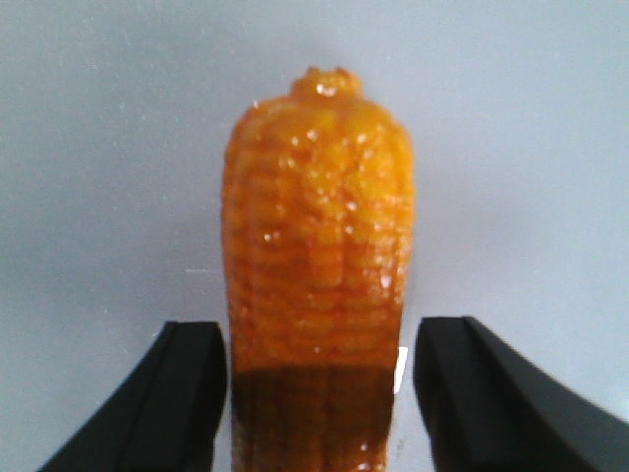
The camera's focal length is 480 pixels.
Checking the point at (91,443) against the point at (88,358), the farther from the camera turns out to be the point at (88,358).
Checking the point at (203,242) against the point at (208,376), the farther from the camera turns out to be the point at (203,242).
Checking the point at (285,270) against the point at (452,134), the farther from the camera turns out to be the point at (452,134).
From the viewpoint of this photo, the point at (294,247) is 96 millimeters away.
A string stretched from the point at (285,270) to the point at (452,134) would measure 72 millimeters.
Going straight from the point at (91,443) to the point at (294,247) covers 47 millimeters.
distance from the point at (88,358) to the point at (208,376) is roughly 66 millimeters
